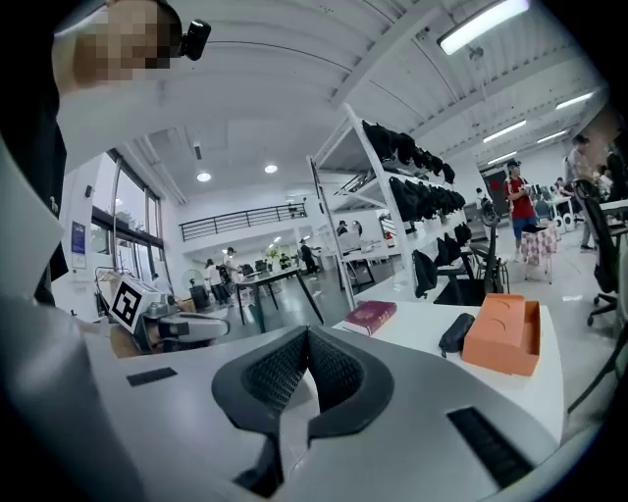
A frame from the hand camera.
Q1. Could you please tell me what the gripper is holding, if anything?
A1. The gripper doesn't appear to be holding anything.

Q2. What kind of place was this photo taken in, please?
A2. It was taken indoors in a large, bright workspace with a white ceiling, tables, chairs and shelves.

Q3. From where this photo was taken, how far away is the spot at (421, 257)? In centimetres, please. Return JSON.
A3. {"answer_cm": 68.8}

Q4. What distance is the book located at (370, 316) from the camera at? In centimetres, please. Return JSON.
A4. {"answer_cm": 58.3}

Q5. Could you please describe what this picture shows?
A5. A wide-angle view from a gripper shows a white table with a dark red book, a black pouch-like item and an open orange box, with shelves of black items and several people in a large room behind it.

Q6. From the camera, how far is the spot at (405, 180)? In centimetres, please. Return JSON.
A6. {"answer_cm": 78.9}

Q7. Tell me the distance between the camera and the spot at (330, 167). In centimetres, please. Return JSON.
A7. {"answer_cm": 125.1}

